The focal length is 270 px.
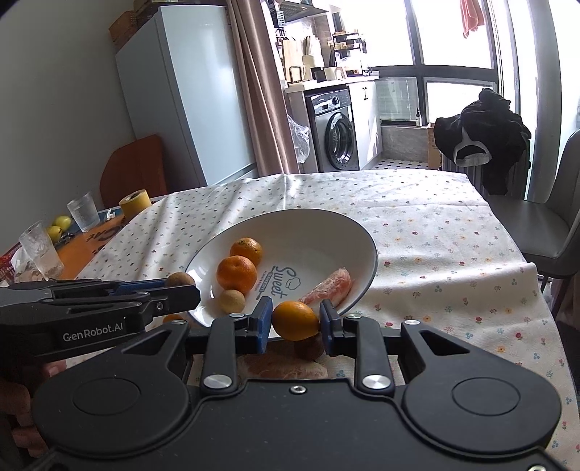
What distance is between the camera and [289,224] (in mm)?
354

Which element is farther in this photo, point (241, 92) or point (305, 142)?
point (305, 142)

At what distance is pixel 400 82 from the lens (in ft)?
7.668

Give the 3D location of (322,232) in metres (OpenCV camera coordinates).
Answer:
(0.031, -0.007, 0.330)

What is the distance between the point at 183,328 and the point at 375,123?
9.219 feet

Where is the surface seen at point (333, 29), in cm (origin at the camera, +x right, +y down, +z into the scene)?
(38.8, -224.5, 224.6)

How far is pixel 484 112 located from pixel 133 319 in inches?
49.50

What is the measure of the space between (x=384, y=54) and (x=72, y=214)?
2.923m

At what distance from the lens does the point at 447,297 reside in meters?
0.229

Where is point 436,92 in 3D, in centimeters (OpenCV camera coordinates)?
(140.6, -147.9, 216.9)

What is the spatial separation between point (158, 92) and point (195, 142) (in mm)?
316

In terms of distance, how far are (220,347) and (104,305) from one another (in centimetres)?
8.4

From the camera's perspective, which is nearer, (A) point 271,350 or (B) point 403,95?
(A) point 271,350

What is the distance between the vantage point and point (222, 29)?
3.118 ft

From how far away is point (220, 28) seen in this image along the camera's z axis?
94.3 centimetres

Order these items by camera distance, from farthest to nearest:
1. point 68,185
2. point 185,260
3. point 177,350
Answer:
point 68,185 → point 185,260 → point 177,350

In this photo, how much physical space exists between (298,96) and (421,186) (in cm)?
133.5

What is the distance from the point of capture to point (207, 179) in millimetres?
1108

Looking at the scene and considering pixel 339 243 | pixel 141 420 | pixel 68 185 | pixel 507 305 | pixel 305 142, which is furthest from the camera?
pixel 305 142

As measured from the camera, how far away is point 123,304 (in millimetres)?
118

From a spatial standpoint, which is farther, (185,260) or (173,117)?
(173,117)

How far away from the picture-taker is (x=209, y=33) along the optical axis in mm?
907

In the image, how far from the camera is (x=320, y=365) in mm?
203
